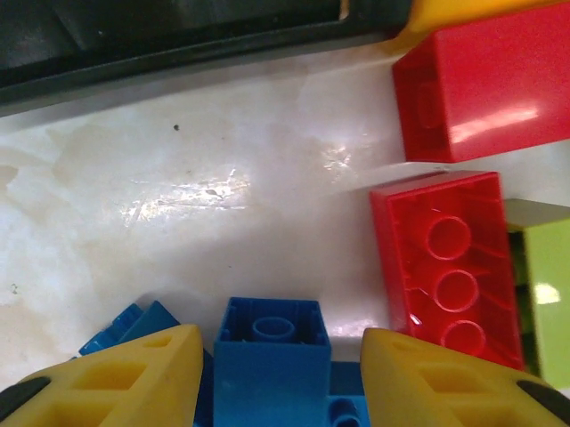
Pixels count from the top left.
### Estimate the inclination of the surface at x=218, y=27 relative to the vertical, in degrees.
54

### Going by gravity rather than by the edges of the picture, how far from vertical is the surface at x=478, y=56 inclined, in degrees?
88

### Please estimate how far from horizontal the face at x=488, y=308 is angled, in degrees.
76

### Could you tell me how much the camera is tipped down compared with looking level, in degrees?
81

